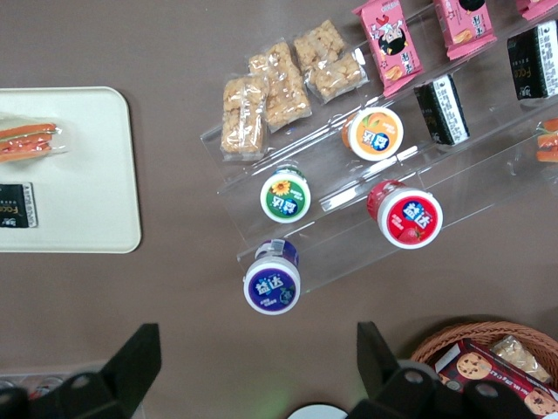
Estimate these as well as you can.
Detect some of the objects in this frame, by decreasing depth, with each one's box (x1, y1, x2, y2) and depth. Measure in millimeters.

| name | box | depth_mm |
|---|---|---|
| white tray | [0, 86, 141, 253] | 553 |
| clear plastic shelf | [238, 136, 558, 292] | 548 |
| black box | [0, 182, 37, 228] | 535 |
| clear plastic shelf | [219, 37, 557, 248] | 523 |
| wicker basket | [412, 321, 558, 388] | 521 |
| clear plastic shelf | [201, 0, 544, 188] | 510 |
| red cookie box | [433, 339, 558, 419] | 489 |
| pink snack package | [353, 0, 422, 97] | 418 |
| pink snack package | [433, 0, 497, 60] | 410 |
| black box | [414, 75, 469, 145] | 359 |
| black box | [507, 21, 558, 100] | 350 |
| orange lidded jar | [342, 107, 404, 161] | 343 |
| blue lidded jar | [244, 239, 301, 315] | 318 |

